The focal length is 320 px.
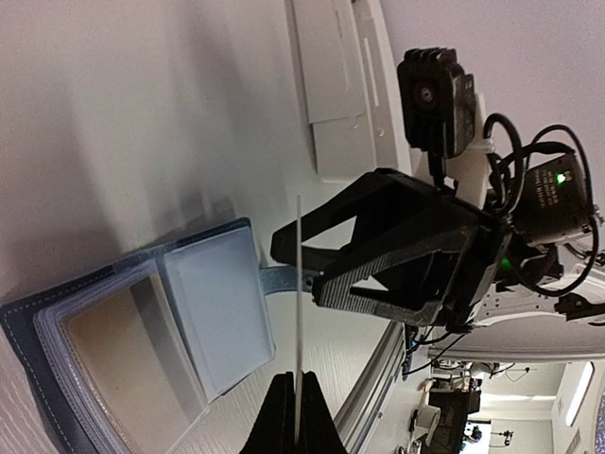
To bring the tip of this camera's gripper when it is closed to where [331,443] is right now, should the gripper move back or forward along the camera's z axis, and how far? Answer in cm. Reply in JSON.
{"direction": "back", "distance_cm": 3.4}

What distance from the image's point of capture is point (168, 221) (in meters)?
0.167

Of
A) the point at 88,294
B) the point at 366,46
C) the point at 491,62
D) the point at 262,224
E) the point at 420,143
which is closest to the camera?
the point at 88,294

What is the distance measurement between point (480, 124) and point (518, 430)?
5.408m

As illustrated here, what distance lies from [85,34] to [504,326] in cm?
98.6

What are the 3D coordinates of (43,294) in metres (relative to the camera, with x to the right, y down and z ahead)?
(-0.104, 0.030, 0.104)

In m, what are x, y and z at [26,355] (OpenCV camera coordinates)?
(-0.109, 0.054, 0.093)

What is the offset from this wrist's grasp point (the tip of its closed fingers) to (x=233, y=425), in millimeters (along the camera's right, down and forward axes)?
(-43, 92, 103)

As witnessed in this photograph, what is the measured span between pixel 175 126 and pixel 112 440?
0.550 ft

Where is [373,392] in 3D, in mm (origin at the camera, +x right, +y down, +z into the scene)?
(118, 252, 420)

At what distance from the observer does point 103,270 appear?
0.426 feet

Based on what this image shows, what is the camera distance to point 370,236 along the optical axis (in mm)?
191

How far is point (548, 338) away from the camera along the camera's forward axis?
2.149 feet

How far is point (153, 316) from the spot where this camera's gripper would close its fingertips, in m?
0.082

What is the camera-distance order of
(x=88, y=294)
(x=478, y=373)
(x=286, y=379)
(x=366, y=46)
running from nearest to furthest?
(x=286, y=379)
(x=88, y=294)
(x=366, y=46)
(x=478, y=373)

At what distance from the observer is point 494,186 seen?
0.153 m

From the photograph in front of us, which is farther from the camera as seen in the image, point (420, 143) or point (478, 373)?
point (478, 373)

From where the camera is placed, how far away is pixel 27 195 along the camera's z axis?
102 millimetres

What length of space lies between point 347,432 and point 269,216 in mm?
298

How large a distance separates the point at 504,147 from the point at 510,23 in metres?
0.296

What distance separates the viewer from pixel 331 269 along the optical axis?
133 millimetres

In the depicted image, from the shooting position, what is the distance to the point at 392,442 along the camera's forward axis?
55.2cm

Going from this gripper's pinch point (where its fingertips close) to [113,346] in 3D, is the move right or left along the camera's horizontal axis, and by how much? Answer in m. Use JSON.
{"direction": "left", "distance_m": 0.078}

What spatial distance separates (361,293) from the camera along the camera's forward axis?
14.0 centimetres

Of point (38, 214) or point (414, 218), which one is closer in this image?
point (38, 214)

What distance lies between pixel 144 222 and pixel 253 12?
0.198 metres

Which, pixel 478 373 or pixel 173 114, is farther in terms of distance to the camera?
pixel 478 373
